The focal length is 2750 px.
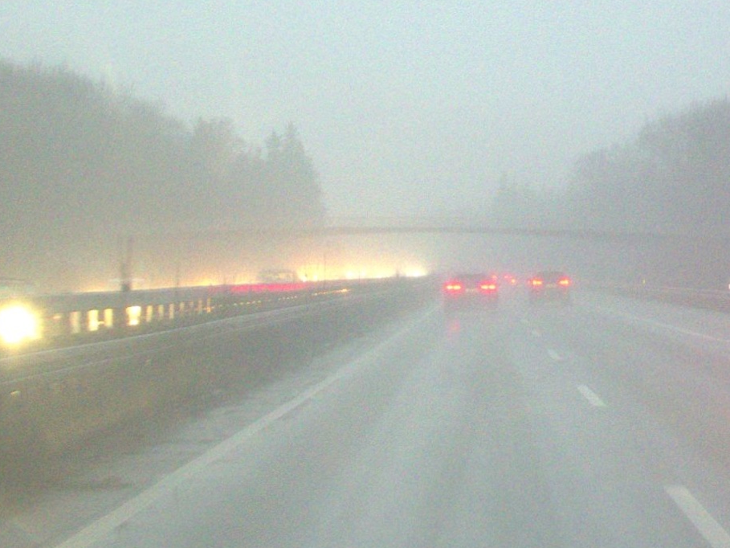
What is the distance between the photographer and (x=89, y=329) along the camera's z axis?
29.8 meters

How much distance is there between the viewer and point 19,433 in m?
18.2

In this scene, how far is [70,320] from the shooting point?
2847cm

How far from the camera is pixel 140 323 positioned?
111 feet

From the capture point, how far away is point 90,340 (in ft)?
98.4

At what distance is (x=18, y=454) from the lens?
18.3 m

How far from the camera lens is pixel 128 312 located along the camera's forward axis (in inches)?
1276

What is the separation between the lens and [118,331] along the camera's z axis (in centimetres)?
3183
